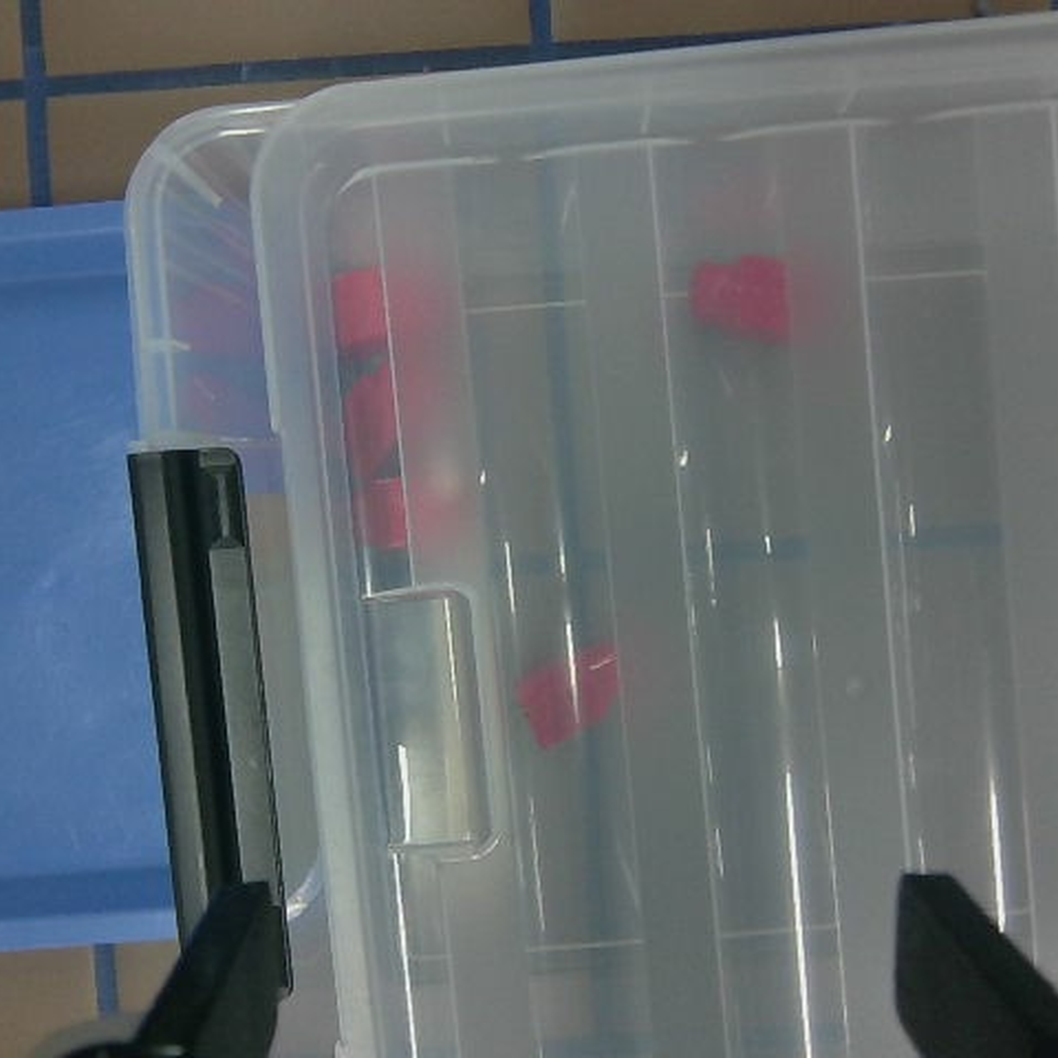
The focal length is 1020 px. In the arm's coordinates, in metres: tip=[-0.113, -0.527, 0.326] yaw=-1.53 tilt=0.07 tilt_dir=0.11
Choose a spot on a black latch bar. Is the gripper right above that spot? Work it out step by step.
Black latch bar: pixel (206, 684)
Where the gripper would land: (530, 626)
Offset right in the image ≈ -0.099 m
Offset up in the image ≈ 0.009 m (measured in the arm's xy plane; from this camera angle, the point appears below the landing spot)
Image right, in the arm's axes = (cos(yaw), sin(yaw)) = (cos(-1.53), sin(-1.53)) = (0.041, -0.999)
Image up, in the arm's axes = (-sin(yaw), cos(yaw)) = (0.999, 0.041)
Move = offset right × image right + offset up × image up = -0.099 × (0.041, -0.999) + 0.009 × (0.999, 0.041) = (0.005, 0.099) m
Goal = tip + move = (-0.113, -0.527) + (0.005, 0.099) = (-0.108, -0.428) m
Length of the move = √(0.005² + 0.099²) = 0.099 m
Lined up (within 0.02 m)? 0.099 ≥ 0.02, so no
